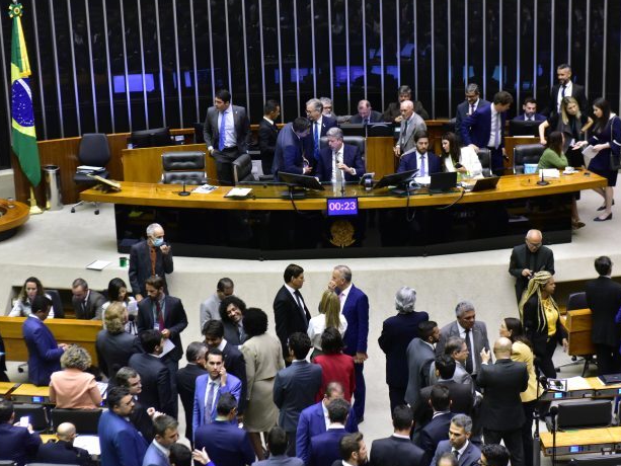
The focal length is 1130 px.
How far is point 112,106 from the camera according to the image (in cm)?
1583

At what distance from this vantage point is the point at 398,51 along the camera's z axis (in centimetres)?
1653

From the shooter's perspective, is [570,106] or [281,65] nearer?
[570,106]

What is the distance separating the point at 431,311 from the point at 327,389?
4.03 meters

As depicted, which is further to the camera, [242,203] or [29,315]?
[242,203]

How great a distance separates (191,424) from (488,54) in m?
9.59

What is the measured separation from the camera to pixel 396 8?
16.4 meters

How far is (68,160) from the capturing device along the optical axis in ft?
48.4

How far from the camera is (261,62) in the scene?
16403 mm

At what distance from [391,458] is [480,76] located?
10.6 m

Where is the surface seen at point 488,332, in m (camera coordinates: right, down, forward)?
(1.71, 0.96, 10.80)

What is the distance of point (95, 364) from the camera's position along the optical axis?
397 inches

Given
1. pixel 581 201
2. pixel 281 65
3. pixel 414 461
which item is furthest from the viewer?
pixel 281 65

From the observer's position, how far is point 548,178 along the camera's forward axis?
38.4ft

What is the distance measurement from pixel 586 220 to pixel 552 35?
4072 mm

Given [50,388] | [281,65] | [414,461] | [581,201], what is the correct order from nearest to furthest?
[414,461], [50,388], [581,201], [281,65]

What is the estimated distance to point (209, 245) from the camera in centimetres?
1168

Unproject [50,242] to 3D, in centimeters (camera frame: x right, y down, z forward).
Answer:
(-289, 11, 1264)

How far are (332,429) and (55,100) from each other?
31.5 ft

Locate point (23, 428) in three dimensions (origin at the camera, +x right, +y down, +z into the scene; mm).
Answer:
(-1887, 1284, 7496)

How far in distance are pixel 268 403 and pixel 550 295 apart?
3.05m

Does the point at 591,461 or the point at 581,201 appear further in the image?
the point at 581,201

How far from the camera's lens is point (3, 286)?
38.1ft
